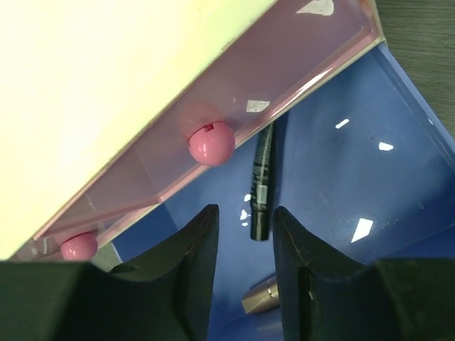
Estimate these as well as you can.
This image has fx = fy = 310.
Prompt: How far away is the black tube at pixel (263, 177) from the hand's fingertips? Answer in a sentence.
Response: From the fingertips, the distance to the black tube at pixel (263, 177) comes to 0.075 m.

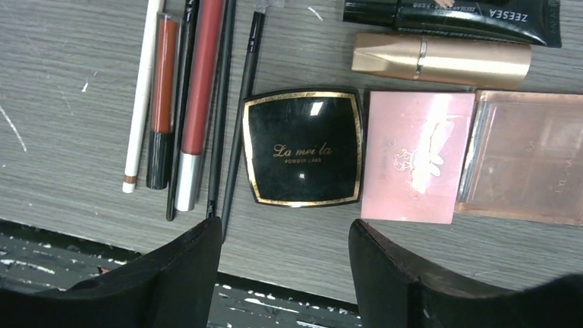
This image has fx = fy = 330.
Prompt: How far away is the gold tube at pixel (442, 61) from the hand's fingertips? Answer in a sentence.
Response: From the fingertips, the distance to the gold tube at pixel (442, 61) comes to 0.106 m.

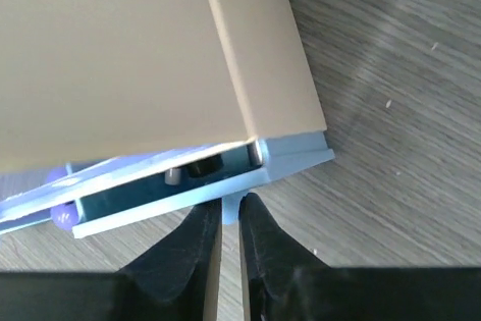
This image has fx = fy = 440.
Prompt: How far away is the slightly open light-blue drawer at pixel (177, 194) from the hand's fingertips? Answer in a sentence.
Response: From the fingertips, the distance to the slightly open light-blue drawer at pixel (177, 194) comes to 0.022 m.

